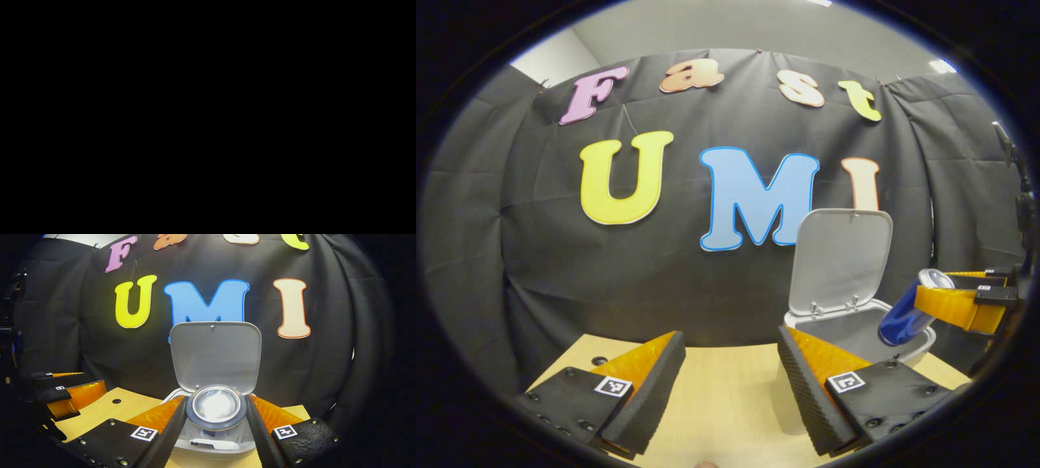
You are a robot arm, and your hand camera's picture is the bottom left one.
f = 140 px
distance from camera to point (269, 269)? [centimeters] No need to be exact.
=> 41cm
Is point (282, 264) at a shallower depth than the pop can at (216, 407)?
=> no
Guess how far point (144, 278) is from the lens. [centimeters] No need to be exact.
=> 50cm
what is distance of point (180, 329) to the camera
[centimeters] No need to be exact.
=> 27cm
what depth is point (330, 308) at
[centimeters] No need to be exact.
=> 39cm
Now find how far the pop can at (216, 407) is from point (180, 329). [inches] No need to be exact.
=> 8in
